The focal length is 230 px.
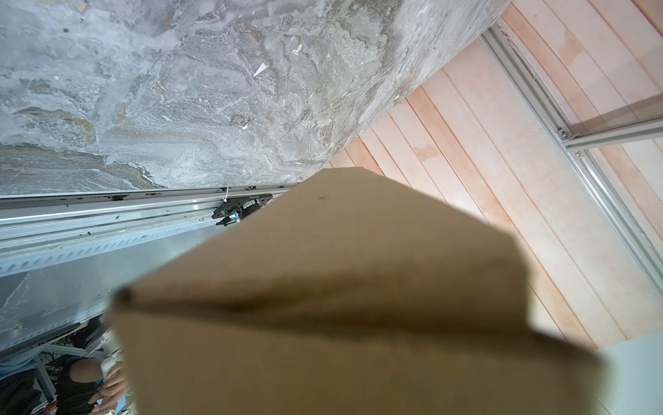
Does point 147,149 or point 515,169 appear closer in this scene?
point 147,149

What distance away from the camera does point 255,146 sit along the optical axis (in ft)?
1.32

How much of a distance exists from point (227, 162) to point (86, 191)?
178mm

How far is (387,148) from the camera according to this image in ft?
2.66

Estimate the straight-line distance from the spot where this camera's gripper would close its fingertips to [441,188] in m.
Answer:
0.80

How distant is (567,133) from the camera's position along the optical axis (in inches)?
25.00

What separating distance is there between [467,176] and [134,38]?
0.83 m

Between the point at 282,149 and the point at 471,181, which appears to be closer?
the point at 282,149

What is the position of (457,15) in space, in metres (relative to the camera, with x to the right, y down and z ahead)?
(0.256, -0.356, 0.446)

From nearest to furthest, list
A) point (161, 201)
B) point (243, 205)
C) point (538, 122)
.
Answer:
point (161, 201) → point (243, 205) → point (538, 122)

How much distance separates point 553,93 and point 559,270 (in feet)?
1.59

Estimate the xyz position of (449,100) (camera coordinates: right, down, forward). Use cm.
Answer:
(39.4, -33.3, 73.2)

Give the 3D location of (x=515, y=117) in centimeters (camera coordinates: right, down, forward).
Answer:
(56.5, -26.6, 68.7)

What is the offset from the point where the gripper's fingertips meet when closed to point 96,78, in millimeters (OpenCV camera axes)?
(-168, -145, 78)

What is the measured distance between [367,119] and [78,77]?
0.61 m

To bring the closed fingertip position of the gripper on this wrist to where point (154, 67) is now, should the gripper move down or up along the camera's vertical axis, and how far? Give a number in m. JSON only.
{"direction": "up", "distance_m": 0.163}

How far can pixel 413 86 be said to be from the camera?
0.66 meters

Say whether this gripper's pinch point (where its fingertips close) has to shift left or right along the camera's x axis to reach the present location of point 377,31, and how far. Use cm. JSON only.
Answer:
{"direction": "right", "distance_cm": 7.6}

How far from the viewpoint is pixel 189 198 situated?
0.42 m

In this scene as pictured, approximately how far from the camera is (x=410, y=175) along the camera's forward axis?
80.3 cm

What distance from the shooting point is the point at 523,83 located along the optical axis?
65.6 centimetres

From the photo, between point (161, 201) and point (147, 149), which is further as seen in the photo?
point (161, 201)

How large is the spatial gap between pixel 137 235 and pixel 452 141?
855mm

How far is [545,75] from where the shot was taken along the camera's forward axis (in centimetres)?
61.5

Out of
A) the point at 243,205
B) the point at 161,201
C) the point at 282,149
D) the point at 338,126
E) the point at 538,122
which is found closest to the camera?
the point at 161,201

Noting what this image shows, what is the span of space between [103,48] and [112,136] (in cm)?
8.7

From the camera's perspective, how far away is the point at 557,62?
1.853 ft
